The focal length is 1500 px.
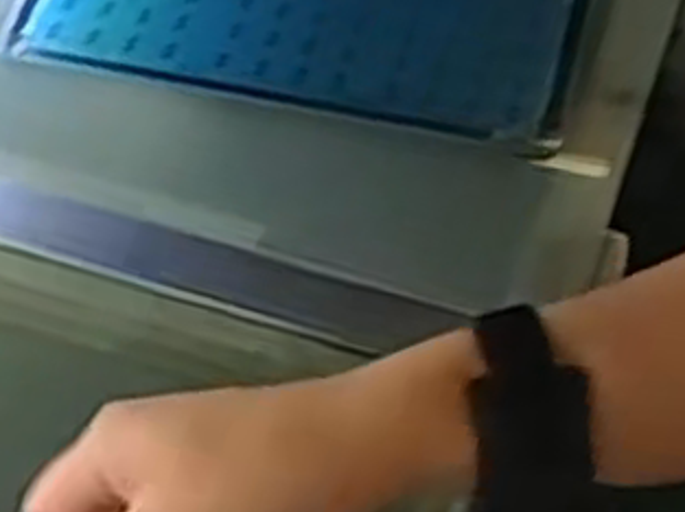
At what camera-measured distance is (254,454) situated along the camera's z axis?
448 mm

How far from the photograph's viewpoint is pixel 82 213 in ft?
2.142

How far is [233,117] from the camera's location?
67.1 centimetres

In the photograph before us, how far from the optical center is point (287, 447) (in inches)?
17.66

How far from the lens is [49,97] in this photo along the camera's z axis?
2.245 feet

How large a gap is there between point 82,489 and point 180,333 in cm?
12.6

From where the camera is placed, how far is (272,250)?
63.4 centimetres

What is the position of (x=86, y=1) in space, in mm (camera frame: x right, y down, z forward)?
(-121, -121, 719)

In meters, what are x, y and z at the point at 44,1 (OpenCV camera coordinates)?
(-0.141, -0.122, 0.723)

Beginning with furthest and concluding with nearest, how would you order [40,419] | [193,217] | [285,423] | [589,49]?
1. [589,49]
2. [193,217]
3. [40,419]
4. [285,423]

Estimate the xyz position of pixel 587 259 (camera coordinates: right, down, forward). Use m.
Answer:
(0.110, 0.002, 0.666)

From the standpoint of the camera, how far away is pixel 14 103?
2.244ft

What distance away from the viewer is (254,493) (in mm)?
451

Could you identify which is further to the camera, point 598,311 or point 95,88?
point 95,88

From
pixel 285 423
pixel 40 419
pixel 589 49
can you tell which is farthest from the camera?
pixel 589 49

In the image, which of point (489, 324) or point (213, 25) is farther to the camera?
point (213, 25)

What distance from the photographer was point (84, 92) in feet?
2.247

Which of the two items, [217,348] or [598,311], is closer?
[598,311]

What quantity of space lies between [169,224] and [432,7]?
0.181 metres

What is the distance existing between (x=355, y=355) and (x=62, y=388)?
115 millimetres

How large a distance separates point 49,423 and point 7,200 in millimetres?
119

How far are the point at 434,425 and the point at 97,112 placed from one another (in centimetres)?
28.7

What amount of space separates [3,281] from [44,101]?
98 mm
